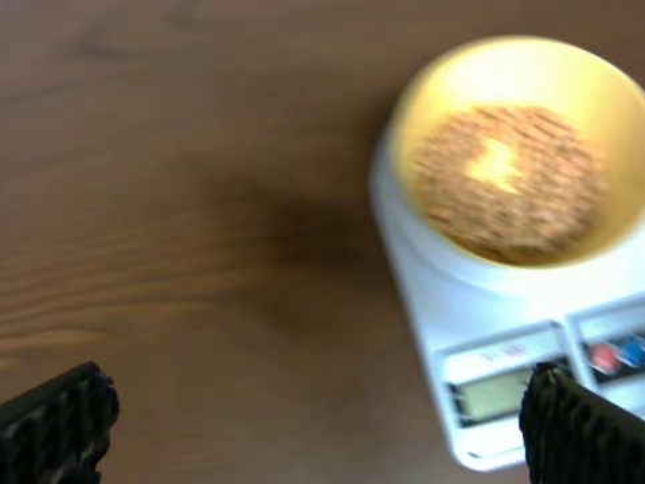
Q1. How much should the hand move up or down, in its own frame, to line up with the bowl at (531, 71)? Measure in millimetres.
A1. up: 53 millimeters

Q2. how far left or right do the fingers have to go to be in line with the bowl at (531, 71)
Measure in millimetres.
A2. right: 108 millimeters

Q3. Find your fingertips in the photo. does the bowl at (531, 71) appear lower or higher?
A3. higher

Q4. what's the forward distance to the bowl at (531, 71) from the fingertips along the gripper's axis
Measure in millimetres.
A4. around 171 millimeters

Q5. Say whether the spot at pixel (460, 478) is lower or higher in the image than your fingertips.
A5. lower

